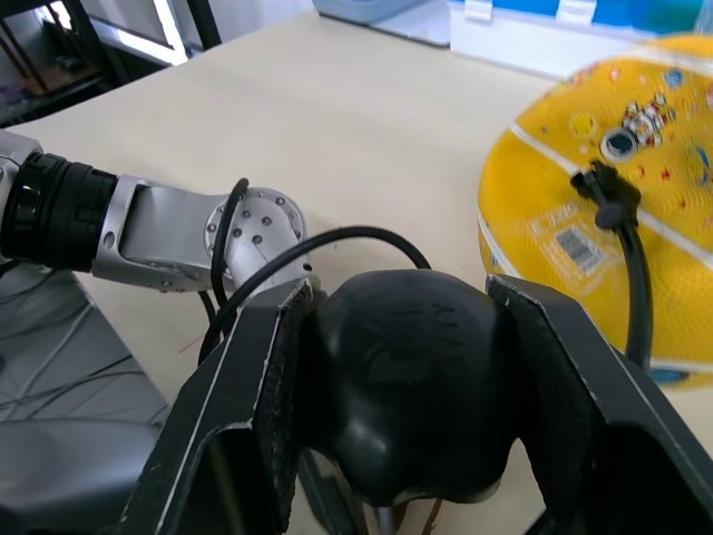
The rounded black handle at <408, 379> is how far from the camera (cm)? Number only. 7.1
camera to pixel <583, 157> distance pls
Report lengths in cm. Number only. 22.8
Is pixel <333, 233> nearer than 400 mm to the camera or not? yes
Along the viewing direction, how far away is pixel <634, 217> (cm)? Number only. 19.0
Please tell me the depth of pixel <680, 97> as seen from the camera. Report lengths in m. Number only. 0.190
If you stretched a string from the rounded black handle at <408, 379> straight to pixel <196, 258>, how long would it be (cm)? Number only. 19.3
